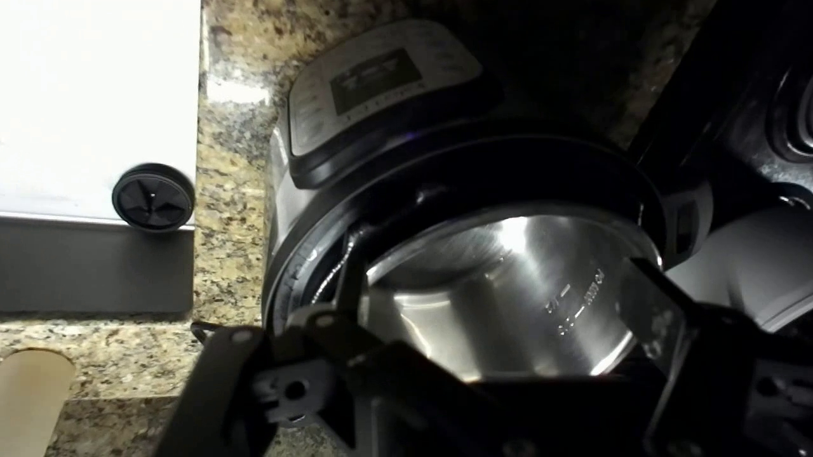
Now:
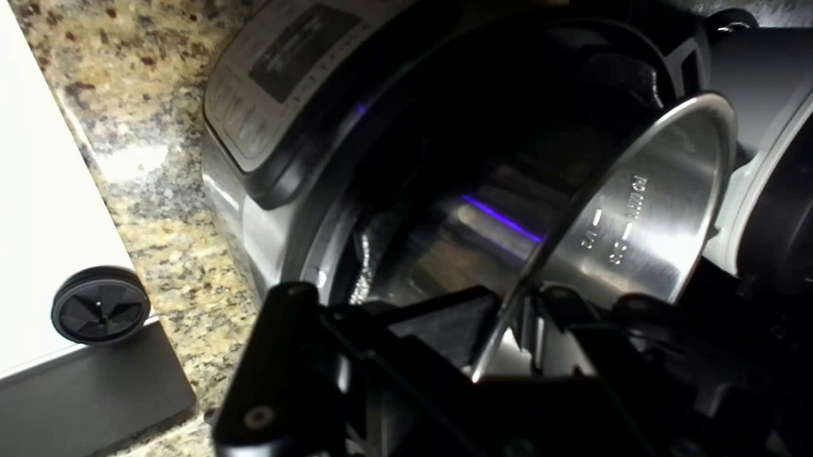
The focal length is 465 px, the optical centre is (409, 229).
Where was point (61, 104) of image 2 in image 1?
[203, 37]
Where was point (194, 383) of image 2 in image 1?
[196, 293]
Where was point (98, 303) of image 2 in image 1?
[152, 195]
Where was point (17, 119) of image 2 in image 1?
[163, 28]
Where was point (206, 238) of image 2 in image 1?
[259, 182]
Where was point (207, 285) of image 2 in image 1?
[242, 219]
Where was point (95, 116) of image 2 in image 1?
[222, 55]
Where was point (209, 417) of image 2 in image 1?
[195, 327]
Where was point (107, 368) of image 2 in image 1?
[135, 250]
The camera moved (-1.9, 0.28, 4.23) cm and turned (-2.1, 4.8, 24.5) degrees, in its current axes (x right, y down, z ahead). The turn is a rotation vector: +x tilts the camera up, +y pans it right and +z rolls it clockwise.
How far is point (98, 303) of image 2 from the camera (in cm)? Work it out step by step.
In image 1: (152, 195)
Lens distortion: small
With the camera's turn undone = (152, 195) rotated by (2.1, -4.8, -24.5) degrees = (106, 300)
Shift in x = 106 - 98 = 8 px, too small to triangulate
Estimated depth ≈ 46.5 cm
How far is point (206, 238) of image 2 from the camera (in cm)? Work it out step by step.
In image 1: (259, 182)
Lens distortion: small
With the camera's turn undone = (259, 182) rotated by (2.1, -4.8, -24.5) degrees = (206, 241)
Shift in y = 241 - 238 = 3 px, too small to triangulate
Estimated depth ≈ 34.3 cm
